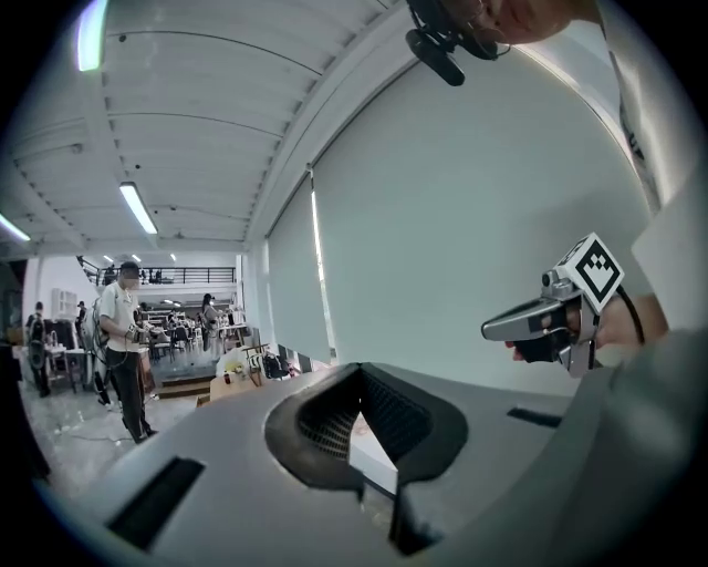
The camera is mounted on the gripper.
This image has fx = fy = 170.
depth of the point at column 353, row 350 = 108 cm
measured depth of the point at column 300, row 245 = 169 cm
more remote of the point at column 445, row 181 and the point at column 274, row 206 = the point at column 274, row 206
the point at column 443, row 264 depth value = 65 cm
